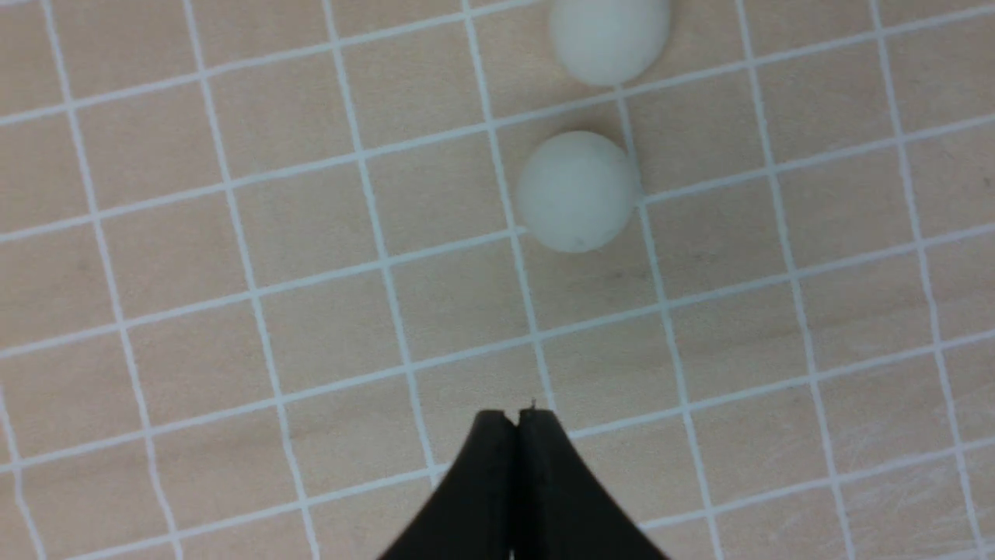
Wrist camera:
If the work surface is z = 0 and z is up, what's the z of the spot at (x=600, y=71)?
about 2.6cm
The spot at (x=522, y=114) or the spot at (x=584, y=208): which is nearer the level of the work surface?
the spot at (x=522, y=114)
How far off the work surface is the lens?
about 25.4cm
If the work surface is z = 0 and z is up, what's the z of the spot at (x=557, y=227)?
about 3.1cm
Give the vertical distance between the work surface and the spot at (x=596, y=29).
about 3.2cm
